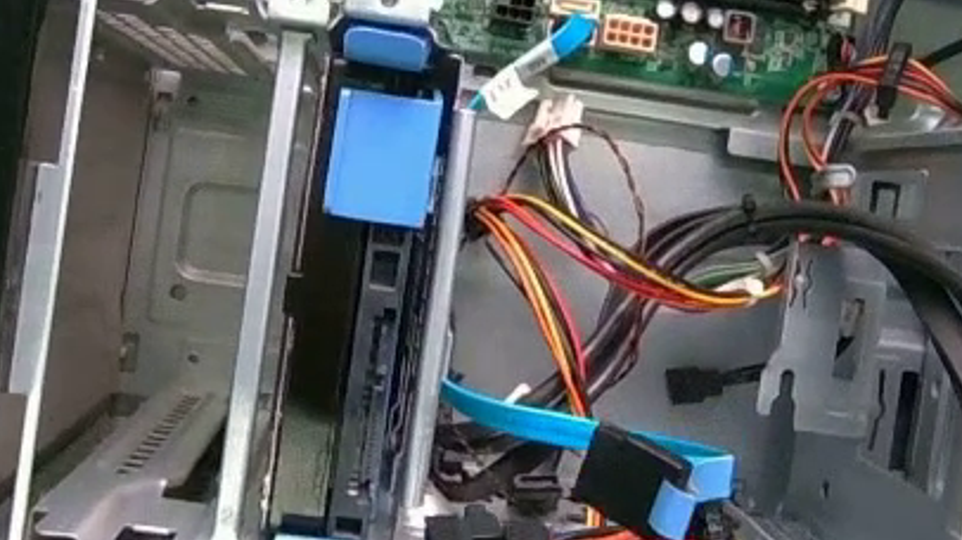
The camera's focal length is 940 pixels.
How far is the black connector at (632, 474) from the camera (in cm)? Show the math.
True size ~ 1.4 cm
Edges: (611, 518), (648, 442)
Apparent size = sqrt((648 - 611)**2 + (518 - 442)**2) = 85 px
Depth = focal length * true size / apparent size = 940 * 1.4 / 85 = 15.5 cm
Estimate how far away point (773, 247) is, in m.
0.306
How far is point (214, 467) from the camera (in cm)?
25.5
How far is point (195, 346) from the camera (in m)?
0.342
